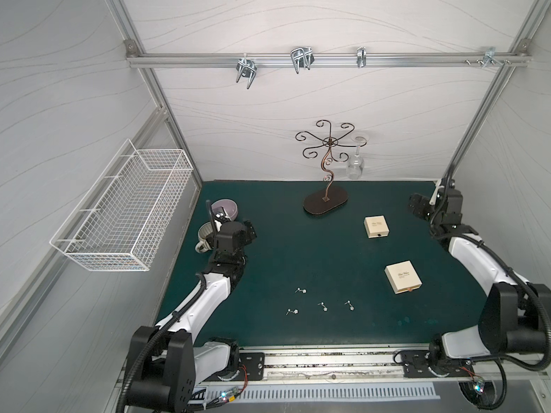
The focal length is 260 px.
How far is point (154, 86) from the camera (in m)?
0.88
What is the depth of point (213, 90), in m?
0.93
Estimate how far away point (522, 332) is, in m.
0.44
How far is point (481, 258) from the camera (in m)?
0.54
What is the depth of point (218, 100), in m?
0.96
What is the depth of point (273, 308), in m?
0.86
